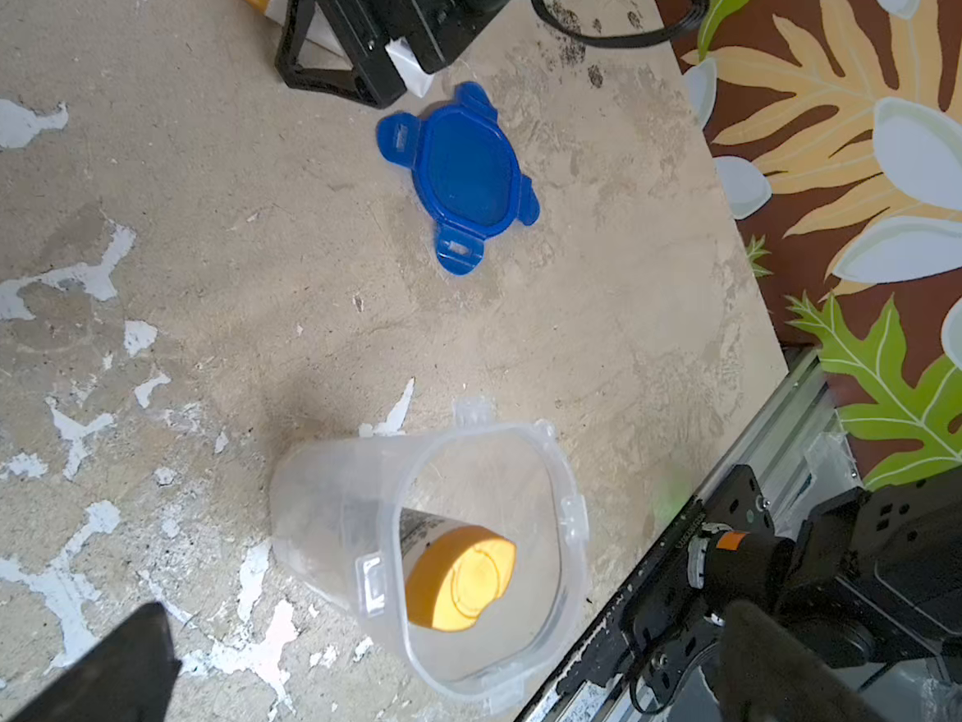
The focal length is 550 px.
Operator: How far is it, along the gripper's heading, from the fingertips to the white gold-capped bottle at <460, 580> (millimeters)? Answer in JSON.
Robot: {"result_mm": 68}
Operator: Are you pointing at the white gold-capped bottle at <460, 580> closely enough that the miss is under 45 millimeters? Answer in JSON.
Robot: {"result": false}
